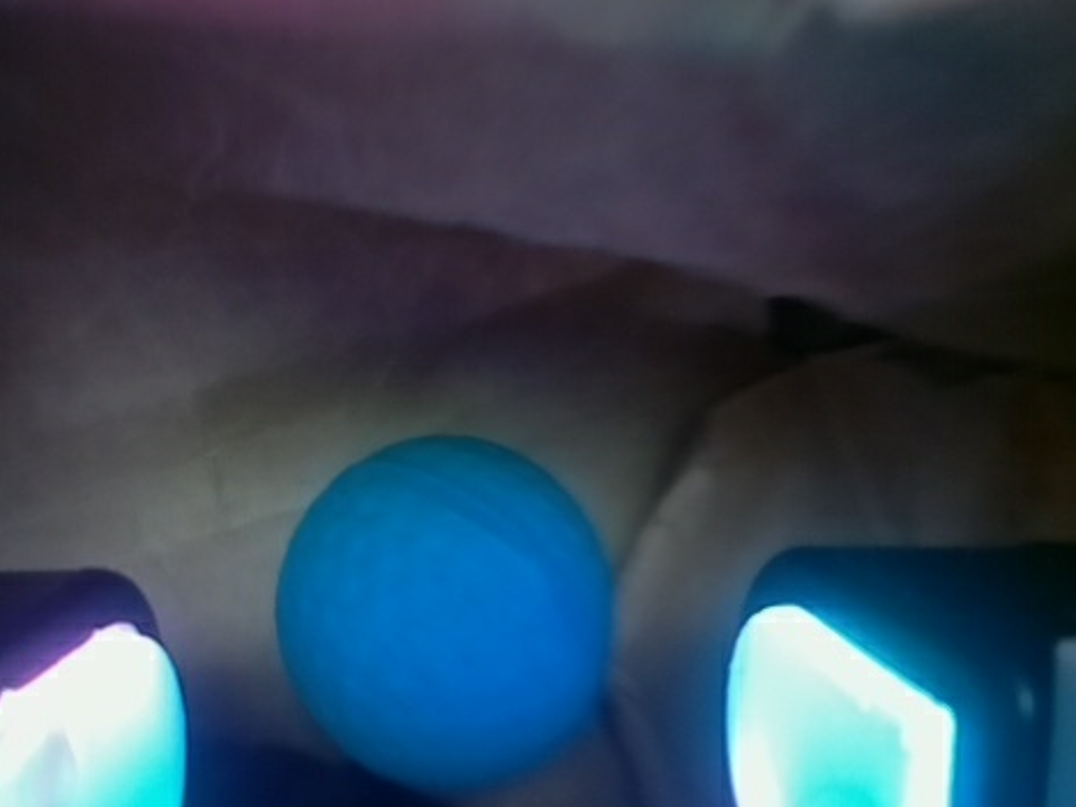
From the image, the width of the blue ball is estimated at 0.04 m.
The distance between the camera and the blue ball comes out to 0.08 m.
